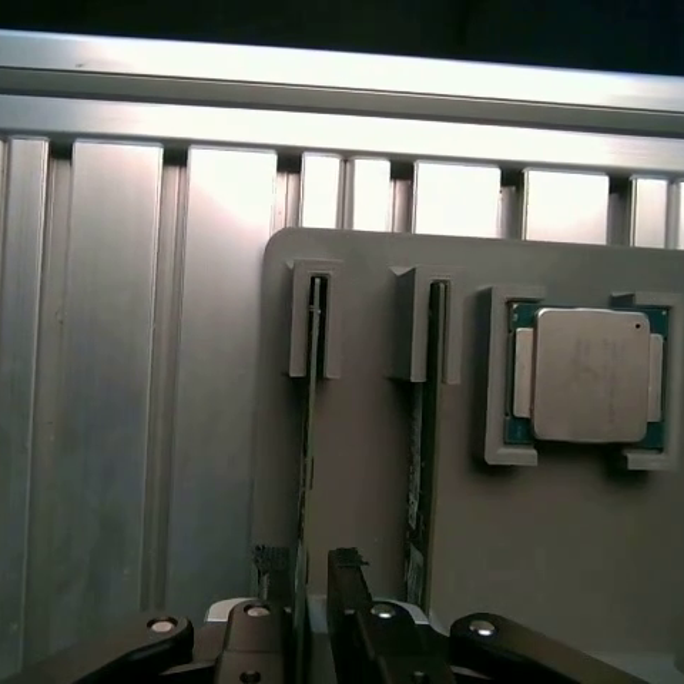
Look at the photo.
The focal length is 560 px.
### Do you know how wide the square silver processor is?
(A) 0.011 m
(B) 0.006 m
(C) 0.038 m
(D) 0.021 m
(C) 0.038 m

